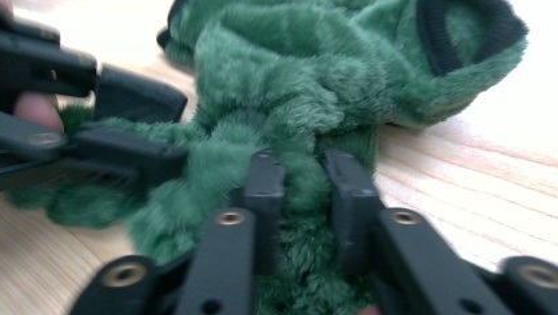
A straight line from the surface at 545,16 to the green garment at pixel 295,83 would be 16.4 centimetres long.
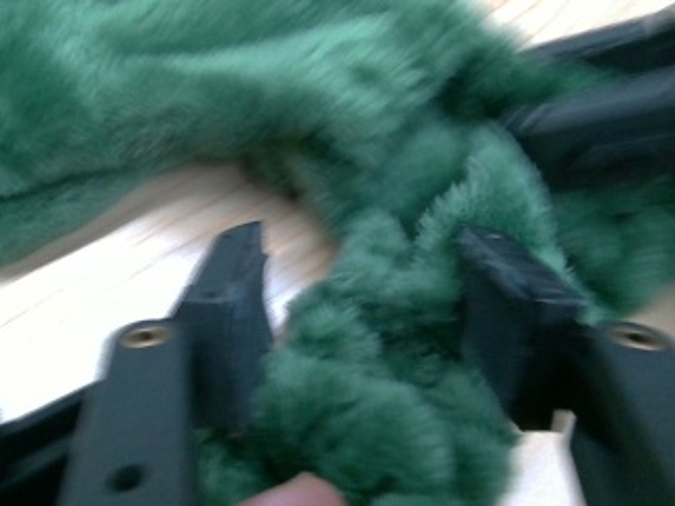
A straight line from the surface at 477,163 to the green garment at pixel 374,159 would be 2.1 centimetres long.
